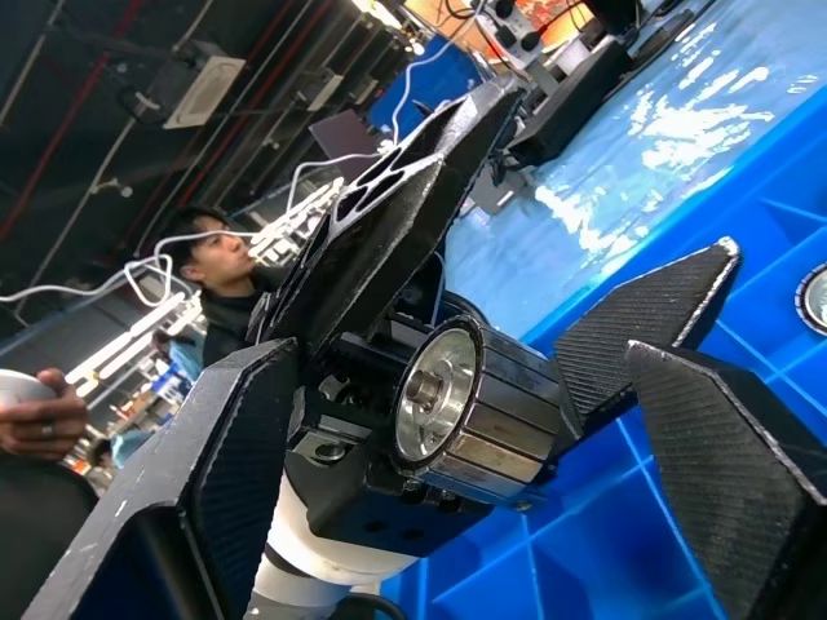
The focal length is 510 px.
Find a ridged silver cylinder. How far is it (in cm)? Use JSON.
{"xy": [478, 412], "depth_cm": 9.8}
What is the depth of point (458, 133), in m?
0.084
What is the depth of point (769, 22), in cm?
46.8
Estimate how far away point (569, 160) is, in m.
0.672
